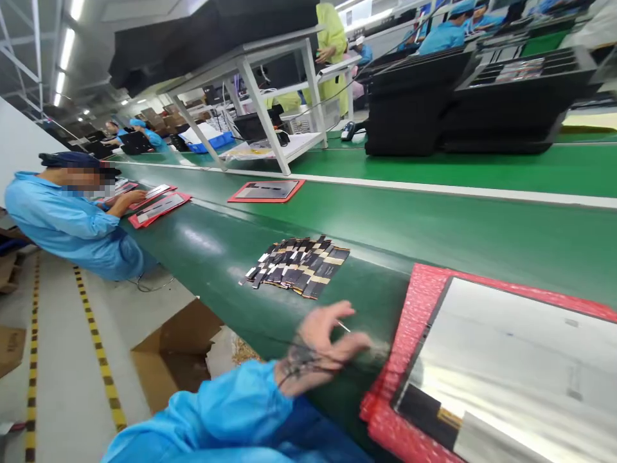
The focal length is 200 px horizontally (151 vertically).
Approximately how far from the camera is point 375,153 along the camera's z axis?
2.689 ft

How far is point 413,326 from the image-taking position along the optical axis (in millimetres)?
307

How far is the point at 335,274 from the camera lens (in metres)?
0.43

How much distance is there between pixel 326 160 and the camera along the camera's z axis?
1058mm

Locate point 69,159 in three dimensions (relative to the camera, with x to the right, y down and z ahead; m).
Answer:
(-1.092, -0.445, 0.734)

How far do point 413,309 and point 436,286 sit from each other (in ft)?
0.20

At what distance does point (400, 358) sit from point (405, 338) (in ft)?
0.10

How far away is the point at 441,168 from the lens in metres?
0.71

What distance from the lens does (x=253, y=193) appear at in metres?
0.79

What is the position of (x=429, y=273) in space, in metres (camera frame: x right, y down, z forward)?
(0.191, 0.089, 0.366)

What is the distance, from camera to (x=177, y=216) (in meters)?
0.77

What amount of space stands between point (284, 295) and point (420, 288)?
0.23 metres

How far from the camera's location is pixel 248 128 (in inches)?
36.75

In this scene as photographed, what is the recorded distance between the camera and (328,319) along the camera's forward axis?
27.6cm

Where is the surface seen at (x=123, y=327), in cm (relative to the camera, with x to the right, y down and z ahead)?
(-111.4, 77.6, 103.7)

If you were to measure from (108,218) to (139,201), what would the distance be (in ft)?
0.65
